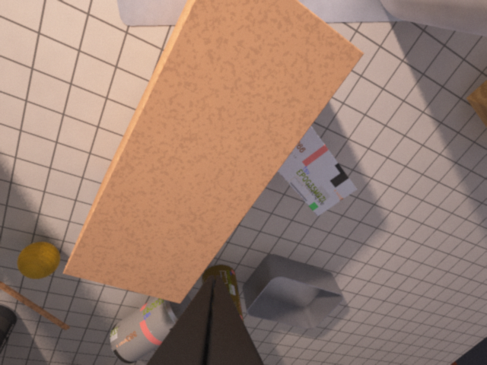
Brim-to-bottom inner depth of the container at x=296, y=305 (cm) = 4.4 cm
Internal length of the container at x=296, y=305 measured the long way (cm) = 13.8 cm
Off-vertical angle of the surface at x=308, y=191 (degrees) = 90 deg
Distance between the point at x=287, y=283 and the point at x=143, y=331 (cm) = 23.7 cm
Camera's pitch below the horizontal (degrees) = 57 deg
